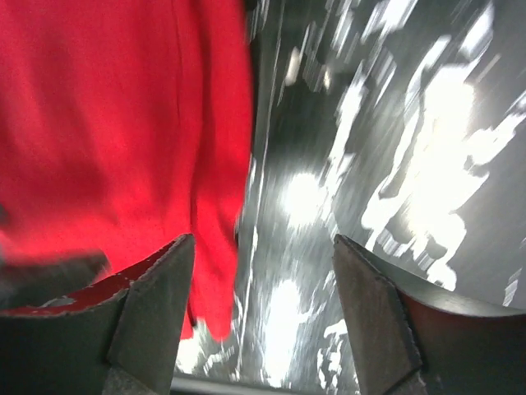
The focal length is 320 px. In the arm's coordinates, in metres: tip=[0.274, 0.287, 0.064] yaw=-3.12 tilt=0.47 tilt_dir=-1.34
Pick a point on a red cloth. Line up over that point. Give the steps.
Red cloth: at (126, 94)
Where the gripper would land: (272, 196)
Offset right in the picture ≈ -0.077 m
Offset up in the picture ≈ 0.062 m
Picture right, in the arm's axes = (cos(yaw), sin(yaw)) = (cos(-3.12), sin(-3.12)) = (-1.000, -0.022)
Picture up, in the arm's axes = (-sin(yaw), cos(yaw)) = (0.022, -1.000)
Move = offset right × picture right + offset up × picture up = -0.077 × (-1.000, -0.022) + 0.062 × (0.022, -1.000) = (0.078, -0.060) m
New position = tip + move = (0.274, 0.287) + (0.078, -0.060) = (0.352, 0.227) m
Distance to move = √(0.078² + (-0.060)²) = 0.098 m
Already lined up (within 0.02 m)? 0.098 ≥ 0.02, so no
